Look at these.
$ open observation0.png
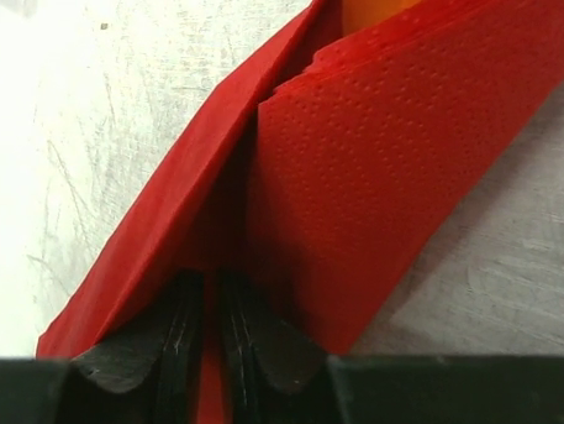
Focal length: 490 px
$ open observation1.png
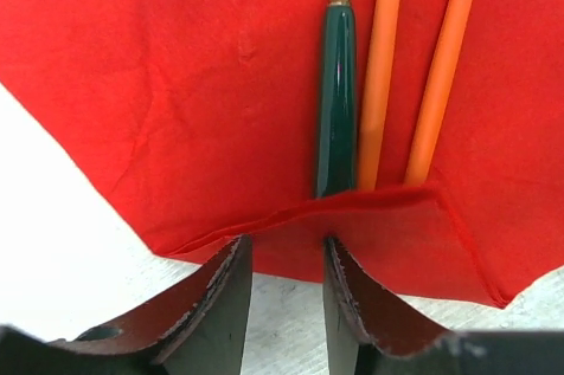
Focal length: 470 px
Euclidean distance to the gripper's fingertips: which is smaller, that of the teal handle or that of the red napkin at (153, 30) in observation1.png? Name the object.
teal handle
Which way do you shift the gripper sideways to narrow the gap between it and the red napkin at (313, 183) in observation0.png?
right
